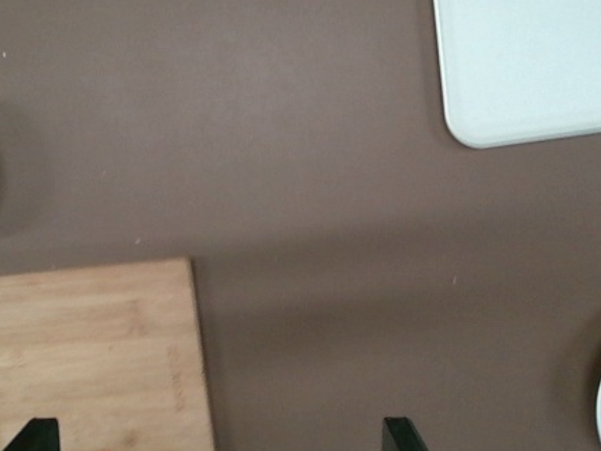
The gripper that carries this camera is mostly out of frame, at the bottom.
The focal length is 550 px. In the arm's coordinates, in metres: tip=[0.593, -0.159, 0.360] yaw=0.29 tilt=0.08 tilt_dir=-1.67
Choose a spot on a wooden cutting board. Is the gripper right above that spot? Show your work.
Wooden cutting board: at (93, 350)
Spot straight below the gripper: (258, 224)
Gap right in the image: about -0.162 m
Gap up in the image: about -0.117 m
Image right, in the arm's axes = (cos(yaw), sin(yaw)) = (cos(0.29), sin(0.29)) = (0.958, 0.286)
Image up, in the arm's axes = (-sin(yaw), cos(yaw)) = (-0.286, 0.958)
Move = gap right * image right + gap up * image up = -0.162 * (0.958, 0.286) + (-0.117) * (-0.286, 0.958) = (-0.122, -0.158) m
Goal = tip + move = (0.593, -0.159) + (-0.122, -0.158) = (0.471, -0.317) m
Distance to move = sqrt((-0.122)^2 + (-0.158)^2) = 0.200 m
Lined up (within 0.02 m)? 0.200 >= 0.02, so no
